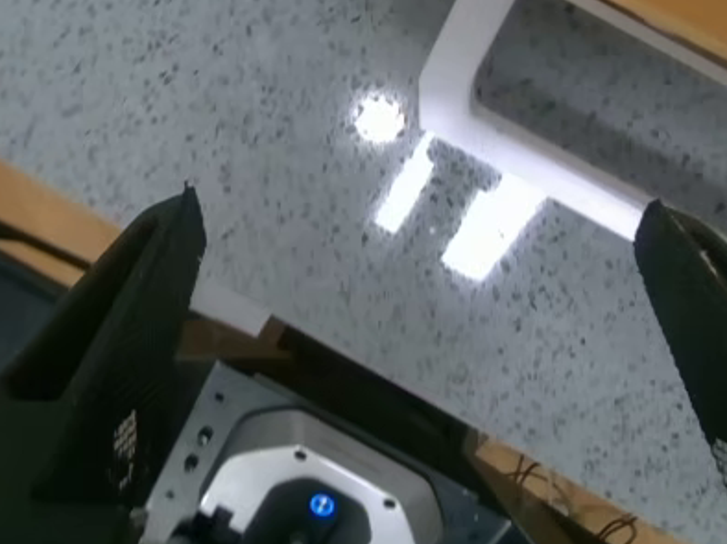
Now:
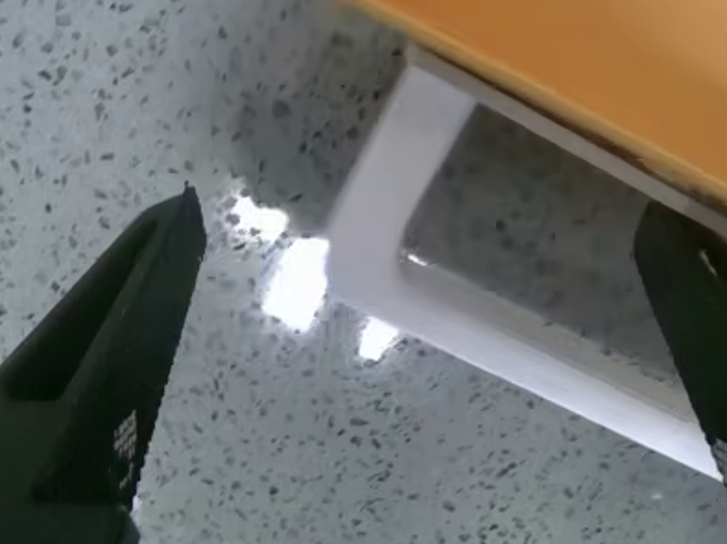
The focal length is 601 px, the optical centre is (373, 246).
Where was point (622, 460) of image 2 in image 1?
hidden
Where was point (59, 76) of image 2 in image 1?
out of view
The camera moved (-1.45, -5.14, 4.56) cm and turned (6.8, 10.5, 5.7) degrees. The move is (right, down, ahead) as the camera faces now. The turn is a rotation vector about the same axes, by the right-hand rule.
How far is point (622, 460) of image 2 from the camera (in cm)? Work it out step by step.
Same point in image 1: hidden, so can't triangulate
Estimated depth ≈ 18.7 cm
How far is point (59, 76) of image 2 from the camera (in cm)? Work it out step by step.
Same point in image 1: out of view, so can't triangulate
Estimated depth ≈ 14.9 cm
